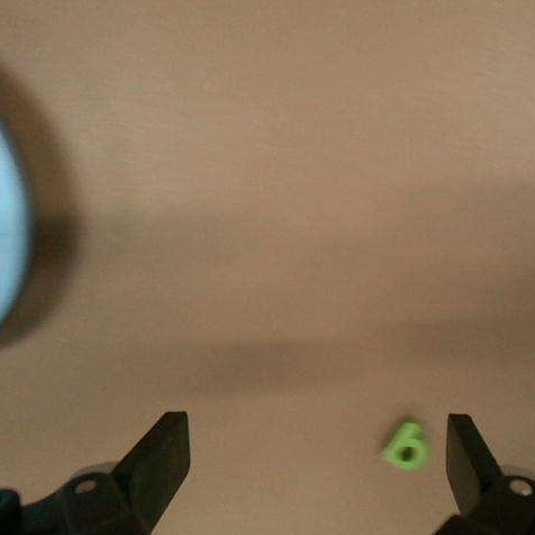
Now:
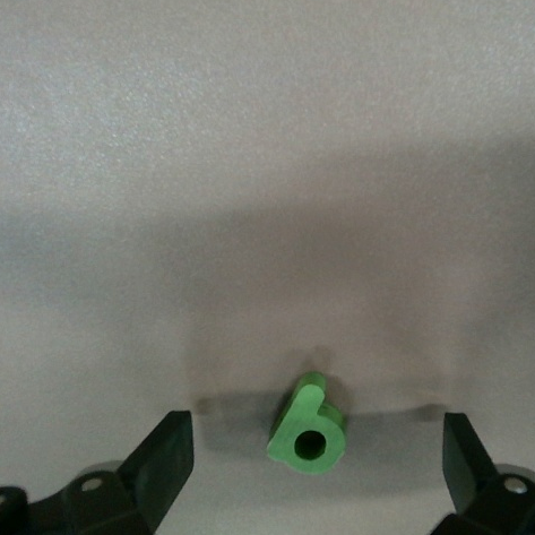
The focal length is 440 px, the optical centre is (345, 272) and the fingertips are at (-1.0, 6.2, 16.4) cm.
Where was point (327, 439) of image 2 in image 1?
[416, 451]
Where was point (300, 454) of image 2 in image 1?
[399, 458]
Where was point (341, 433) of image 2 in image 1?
[426, 448]
